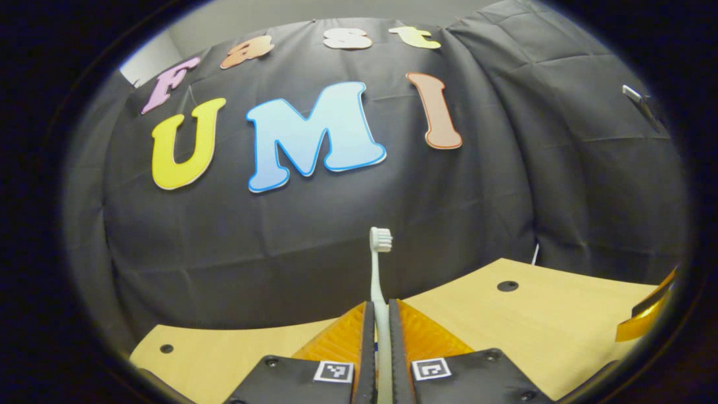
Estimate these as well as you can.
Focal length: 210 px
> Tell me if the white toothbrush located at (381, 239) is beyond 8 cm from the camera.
Yes.
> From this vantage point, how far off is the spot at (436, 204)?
57.5 cm.
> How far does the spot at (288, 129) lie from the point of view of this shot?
55.5 cm.
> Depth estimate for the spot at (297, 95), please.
57.2 cm.
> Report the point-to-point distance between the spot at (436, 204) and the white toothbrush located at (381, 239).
44.3 cm.
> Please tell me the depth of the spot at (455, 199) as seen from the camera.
58.7 cm.
